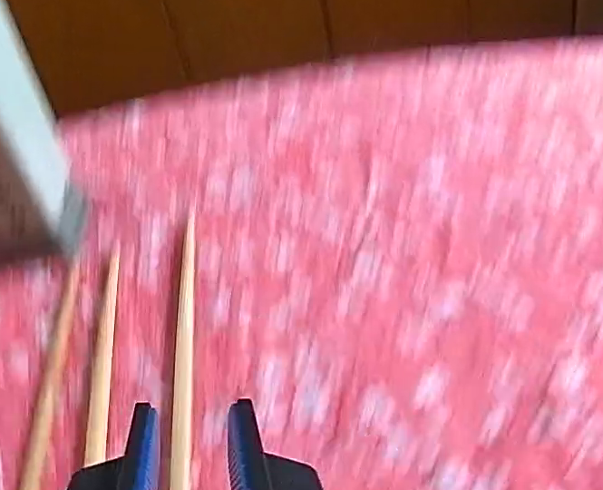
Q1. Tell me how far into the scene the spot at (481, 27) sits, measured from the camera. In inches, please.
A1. 58.6

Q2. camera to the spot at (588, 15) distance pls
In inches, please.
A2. 59.7

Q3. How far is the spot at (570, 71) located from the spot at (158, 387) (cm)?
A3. 35.6

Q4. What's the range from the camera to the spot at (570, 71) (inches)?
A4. 14.5

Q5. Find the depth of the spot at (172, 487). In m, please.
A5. 0.176

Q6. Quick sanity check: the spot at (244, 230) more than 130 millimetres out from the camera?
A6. Yep

